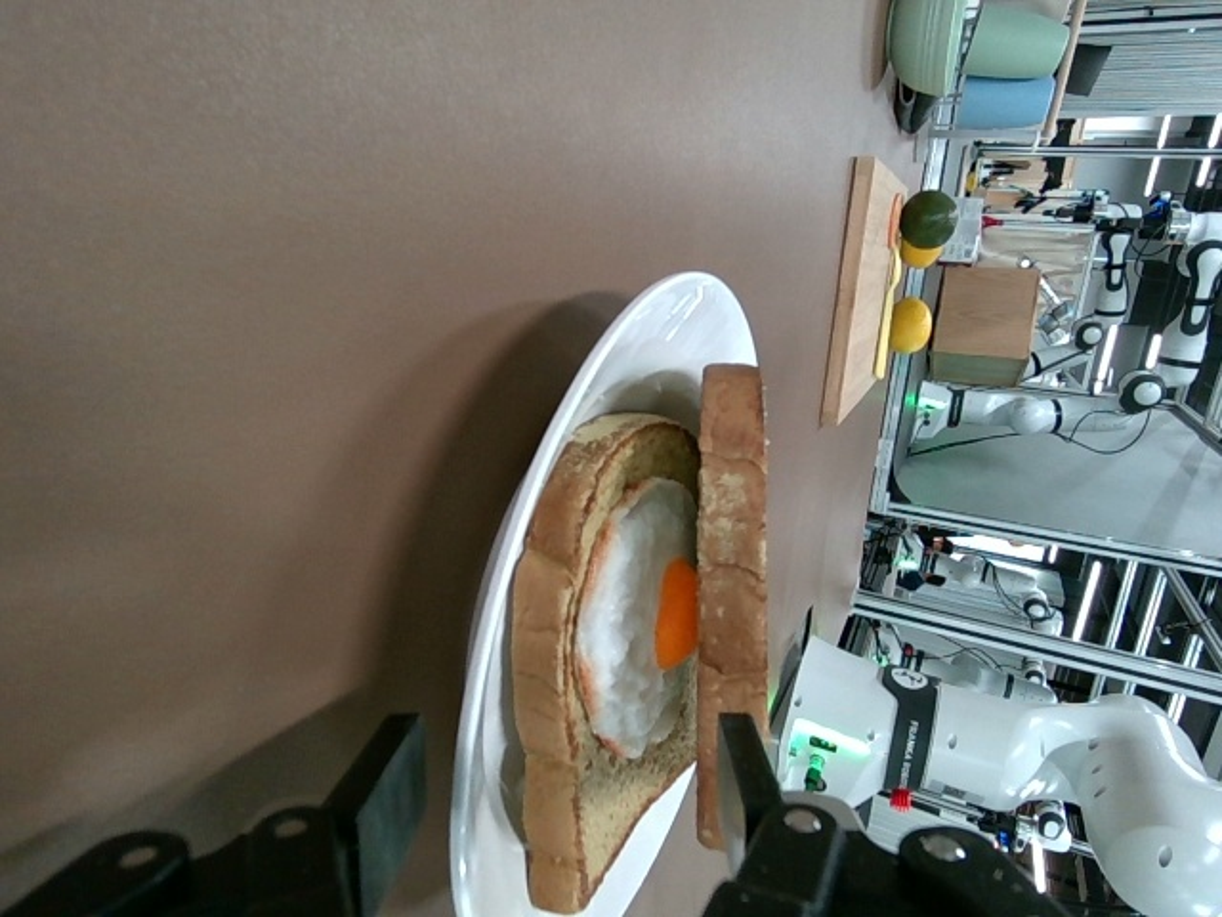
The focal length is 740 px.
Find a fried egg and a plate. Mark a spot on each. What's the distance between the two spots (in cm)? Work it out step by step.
Fried egg: pixel (638, 597), depth ≈ 21.9 cm
Plate: pixel (684, 325), depth ≈ 23.4 cm
Gap in the image plane ≈ 8.4 cm
Depth gap = 23.4 - 21.9 = 1.5 cm
Straight-line distance = √(gap in the image plane² + depth gap²) = √(8.4² + 1.5²) = 8.5 cm
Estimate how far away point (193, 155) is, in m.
0.108
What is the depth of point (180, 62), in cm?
10.4
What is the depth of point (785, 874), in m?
0.098
